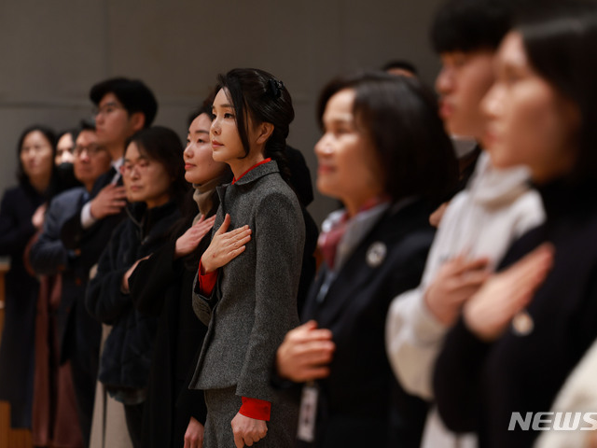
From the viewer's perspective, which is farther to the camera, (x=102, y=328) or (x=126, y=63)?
(x=126, y=63)

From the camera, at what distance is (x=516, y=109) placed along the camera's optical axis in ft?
7.93

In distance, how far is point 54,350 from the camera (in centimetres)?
971

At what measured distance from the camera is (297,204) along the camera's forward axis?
5.04 metres

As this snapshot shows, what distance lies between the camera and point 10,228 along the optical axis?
1009 cm

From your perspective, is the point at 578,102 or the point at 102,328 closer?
the point at 578,102

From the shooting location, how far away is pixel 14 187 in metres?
10.4

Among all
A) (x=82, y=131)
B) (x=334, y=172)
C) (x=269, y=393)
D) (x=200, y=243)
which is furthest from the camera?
(x=82, y=131)

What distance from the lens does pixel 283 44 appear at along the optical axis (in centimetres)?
1044

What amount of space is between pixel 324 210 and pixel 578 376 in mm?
7950

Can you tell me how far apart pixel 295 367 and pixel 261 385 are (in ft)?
4.49

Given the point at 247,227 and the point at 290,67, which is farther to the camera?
the point at 290,67

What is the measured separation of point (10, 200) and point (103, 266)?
10.4ft

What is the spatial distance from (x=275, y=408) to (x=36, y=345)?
16.7 feet

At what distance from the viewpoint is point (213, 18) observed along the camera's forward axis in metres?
10.5

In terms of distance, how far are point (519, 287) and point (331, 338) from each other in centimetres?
92

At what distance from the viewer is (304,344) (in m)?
3.35

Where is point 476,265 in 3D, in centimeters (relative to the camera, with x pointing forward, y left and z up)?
(268, -27, -6)

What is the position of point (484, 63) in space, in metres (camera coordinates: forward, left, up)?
(2.86, -0.30, 0.26)

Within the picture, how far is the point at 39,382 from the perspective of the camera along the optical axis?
32.0 ft

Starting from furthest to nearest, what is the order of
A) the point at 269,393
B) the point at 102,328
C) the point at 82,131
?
the point at 82,131, the point at 102,328, the point at 269,393

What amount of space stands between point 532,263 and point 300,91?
315 inches

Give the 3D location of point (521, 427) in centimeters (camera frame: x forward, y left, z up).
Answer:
(239, -31, -28)
